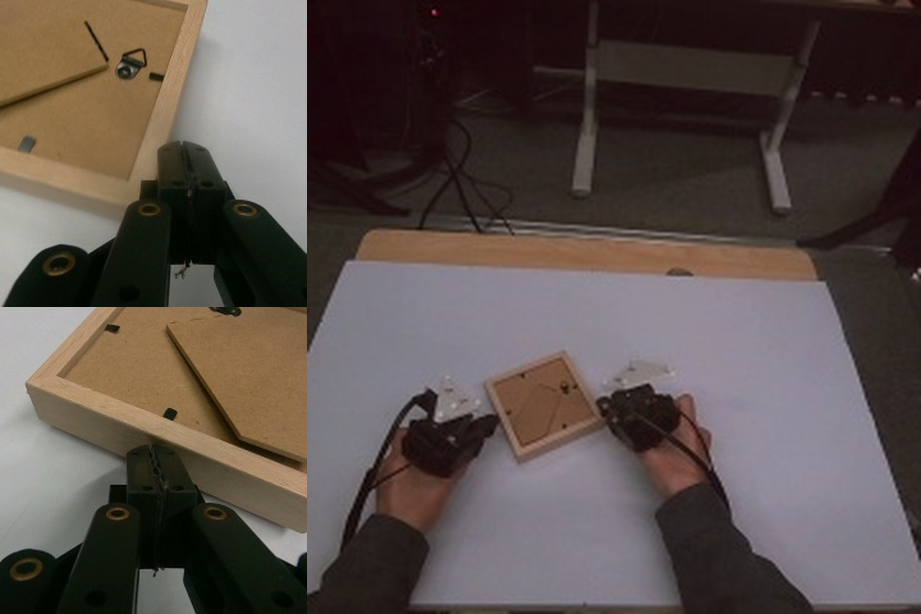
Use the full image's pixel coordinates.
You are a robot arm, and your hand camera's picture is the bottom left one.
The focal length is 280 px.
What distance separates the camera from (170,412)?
0.354ft

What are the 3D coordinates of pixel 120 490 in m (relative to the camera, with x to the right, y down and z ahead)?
(-0.010, 0.009, 0.083)

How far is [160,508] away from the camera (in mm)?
72

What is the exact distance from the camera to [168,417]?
0.11m

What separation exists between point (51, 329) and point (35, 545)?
135mm

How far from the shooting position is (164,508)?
0.235 ft

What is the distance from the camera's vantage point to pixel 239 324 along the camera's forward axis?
150mm

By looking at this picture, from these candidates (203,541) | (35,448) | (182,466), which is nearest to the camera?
(203,541)

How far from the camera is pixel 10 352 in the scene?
0.515ft

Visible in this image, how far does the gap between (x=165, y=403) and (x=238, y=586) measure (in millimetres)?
76

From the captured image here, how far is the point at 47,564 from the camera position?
5.3 cm

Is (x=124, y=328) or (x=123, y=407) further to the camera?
(x=124, y=328)

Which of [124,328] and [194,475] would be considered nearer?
[194,475]

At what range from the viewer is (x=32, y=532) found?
0.11 m

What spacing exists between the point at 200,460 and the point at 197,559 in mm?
36

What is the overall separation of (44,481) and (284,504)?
9.4 cm

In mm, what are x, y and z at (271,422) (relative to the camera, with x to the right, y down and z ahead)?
(41, -13, 102)
